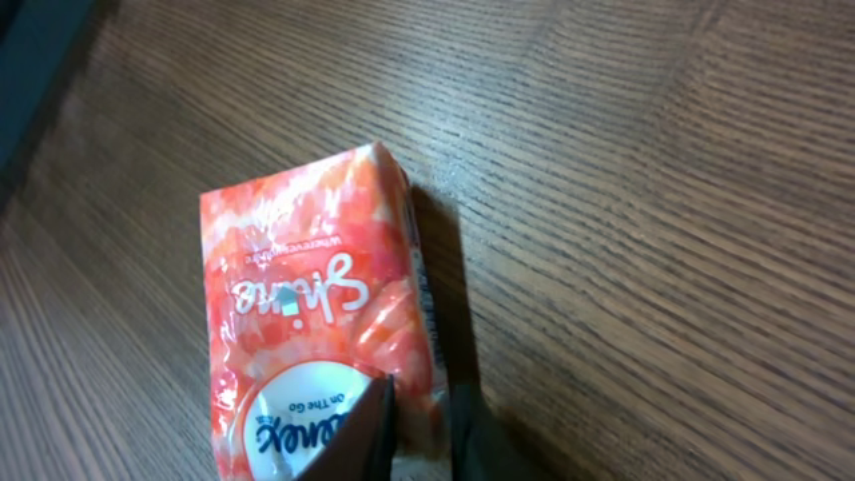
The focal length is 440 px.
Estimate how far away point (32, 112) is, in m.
0.259
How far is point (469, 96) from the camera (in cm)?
12.7
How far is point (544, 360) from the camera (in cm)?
10.2
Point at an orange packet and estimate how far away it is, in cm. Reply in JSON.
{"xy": [318, 302], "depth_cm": 9.8}
